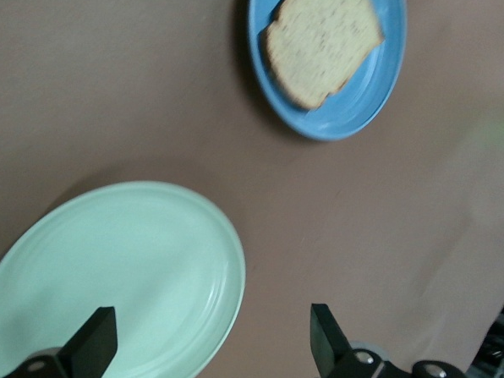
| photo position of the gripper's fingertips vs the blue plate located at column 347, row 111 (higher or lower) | Lower |
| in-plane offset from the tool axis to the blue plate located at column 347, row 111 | Right by 12.9 centimetres, up by 12.9 centimetres |
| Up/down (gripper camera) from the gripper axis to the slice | Up |
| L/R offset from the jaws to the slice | Right by 9.2 centimetres |
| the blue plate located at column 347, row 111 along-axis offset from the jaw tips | 20.0 centimetres |
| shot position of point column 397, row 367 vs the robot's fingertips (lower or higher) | Lower |
